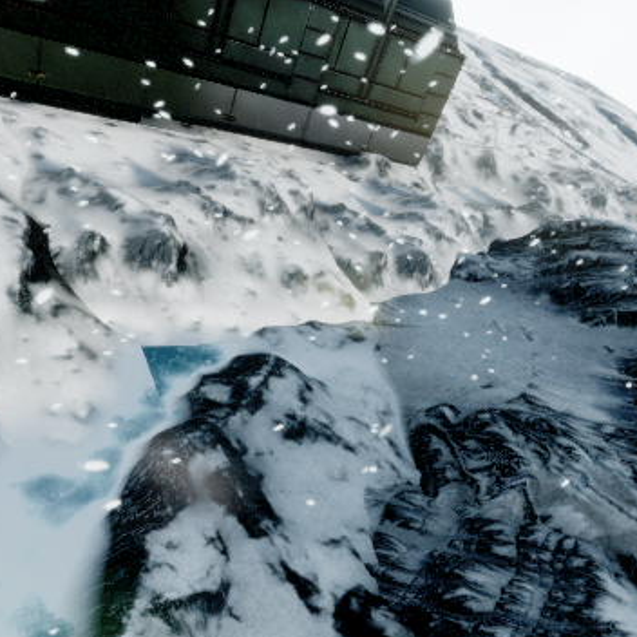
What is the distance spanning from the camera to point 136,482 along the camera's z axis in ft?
14.4

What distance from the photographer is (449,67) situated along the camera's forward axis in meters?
14.1

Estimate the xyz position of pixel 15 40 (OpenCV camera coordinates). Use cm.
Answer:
(-485, -436, 937)

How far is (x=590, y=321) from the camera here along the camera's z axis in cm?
997

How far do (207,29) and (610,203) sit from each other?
679 inches

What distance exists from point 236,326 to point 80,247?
2151 mm

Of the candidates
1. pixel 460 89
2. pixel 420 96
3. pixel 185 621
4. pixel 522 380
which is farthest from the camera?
pixel 460 89

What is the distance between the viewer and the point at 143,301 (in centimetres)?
707

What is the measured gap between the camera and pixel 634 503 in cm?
516

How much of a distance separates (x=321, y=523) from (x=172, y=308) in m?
3.51

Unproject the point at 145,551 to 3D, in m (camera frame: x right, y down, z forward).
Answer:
(-1.26, 1.70, 3.98)

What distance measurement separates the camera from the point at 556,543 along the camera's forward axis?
15.6 feet

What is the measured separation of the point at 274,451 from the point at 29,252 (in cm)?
332

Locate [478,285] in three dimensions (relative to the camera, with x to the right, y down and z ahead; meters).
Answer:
(2.92, -0.55, 11.07)

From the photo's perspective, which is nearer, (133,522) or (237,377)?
(133,522)

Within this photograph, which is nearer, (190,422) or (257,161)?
(190,422)

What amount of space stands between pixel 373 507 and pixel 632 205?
2287cm

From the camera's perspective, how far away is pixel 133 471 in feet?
15.8

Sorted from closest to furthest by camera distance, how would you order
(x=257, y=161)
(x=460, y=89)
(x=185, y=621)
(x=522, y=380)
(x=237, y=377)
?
(x=185, y=621), (x=237, y=377), (x=522, y=380), (x=257, y=161), (x=460, y=89)

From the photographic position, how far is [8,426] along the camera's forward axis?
4.89 m

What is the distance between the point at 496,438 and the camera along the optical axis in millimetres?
6184

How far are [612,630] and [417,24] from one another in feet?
42.5

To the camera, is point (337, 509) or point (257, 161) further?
point (257, 161)
